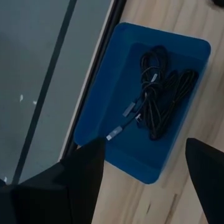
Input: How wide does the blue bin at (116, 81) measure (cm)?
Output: ~19.1 cm
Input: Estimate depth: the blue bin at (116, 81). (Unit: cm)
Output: ~45.0 cm
